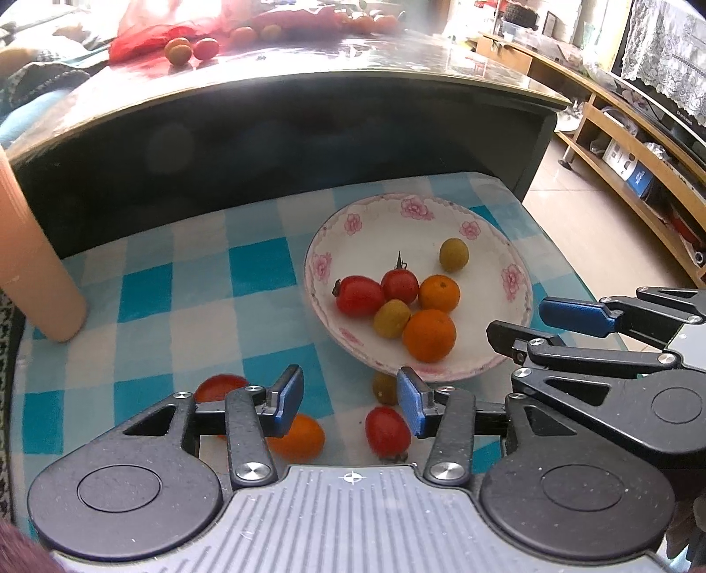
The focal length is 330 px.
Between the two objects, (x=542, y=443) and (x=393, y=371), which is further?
(x=393, y=371)

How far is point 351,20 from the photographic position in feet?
1.347

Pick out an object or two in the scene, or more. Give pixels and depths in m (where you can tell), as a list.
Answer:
- small red tomato [387, 430]: 0.191 m
- white floral-rimmed plate [508, 359]

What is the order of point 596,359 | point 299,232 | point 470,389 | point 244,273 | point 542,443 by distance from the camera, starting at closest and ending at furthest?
point 542,443 → point 596,359 → point 470,389 → point 244,273 → point 299,232

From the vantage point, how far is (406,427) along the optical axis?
0.197 meters

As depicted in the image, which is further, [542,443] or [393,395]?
[393,395]

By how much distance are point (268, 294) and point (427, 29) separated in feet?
9.192

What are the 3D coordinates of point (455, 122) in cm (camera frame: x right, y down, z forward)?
(11.1, -18.9, 30.6)

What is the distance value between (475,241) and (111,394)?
34.4cm

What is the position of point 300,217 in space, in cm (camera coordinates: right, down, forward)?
(-5.1, -8.0, 31.9)

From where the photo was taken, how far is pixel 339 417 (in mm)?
215

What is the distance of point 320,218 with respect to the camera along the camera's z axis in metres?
0.321

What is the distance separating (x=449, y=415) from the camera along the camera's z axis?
3.41 inches

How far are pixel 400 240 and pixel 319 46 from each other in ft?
0.835

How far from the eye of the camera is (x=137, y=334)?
235 millimetres

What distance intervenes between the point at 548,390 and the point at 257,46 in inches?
17.74

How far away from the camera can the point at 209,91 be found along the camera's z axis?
0.204m

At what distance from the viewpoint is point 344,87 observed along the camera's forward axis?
0.790 ft
